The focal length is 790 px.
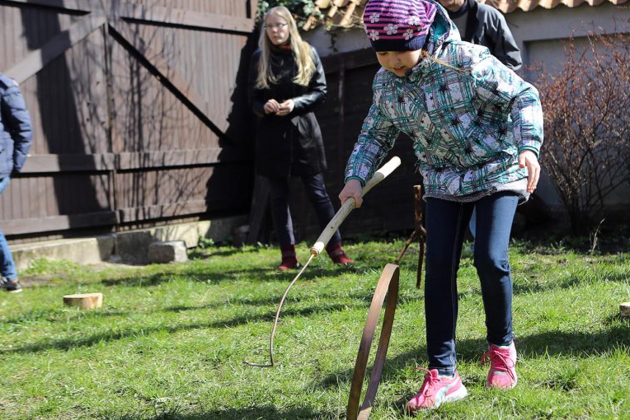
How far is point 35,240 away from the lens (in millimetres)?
7884

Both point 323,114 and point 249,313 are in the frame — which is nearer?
point 249,313

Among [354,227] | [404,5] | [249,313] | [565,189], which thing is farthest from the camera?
[354,227]

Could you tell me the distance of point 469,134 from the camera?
317 centimetres

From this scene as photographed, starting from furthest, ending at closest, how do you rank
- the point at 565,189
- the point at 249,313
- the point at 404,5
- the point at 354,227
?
the point at 354,227, the point at 565,189, the point at 249,313, the point at 404,5

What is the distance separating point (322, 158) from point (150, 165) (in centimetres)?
283

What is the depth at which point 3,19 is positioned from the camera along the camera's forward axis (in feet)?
24.5

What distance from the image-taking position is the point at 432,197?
11.0 ft

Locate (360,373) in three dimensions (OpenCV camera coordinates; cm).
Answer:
(17, 60, 289)

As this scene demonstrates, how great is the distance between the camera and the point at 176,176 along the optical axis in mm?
9194

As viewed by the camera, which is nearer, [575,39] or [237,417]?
[237,417]

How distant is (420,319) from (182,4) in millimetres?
5888

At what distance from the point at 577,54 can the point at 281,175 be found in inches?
132

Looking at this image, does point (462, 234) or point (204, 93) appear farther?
point (204, 93)

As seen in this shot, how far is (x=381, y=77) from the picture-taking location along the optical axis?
3.34m

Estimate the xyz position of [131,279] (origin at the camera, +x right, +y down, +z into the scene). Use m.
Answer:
(-1.60, 0.61, 6.98)

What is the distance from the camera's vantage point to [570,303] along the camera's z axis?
4672 millimetres

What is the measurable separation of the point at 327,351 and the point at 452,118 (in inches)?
62.4

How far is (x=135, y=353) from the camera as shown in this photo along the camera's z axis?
4.42 metres

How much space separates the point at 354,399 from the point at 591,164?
202 inches

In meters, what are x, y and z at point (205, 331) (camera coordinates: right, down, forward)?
(-0.66, 0.73, 4.80)

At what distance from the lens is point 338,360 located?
3.98 metres

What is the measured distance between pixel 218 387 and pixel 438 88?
5.68 feet
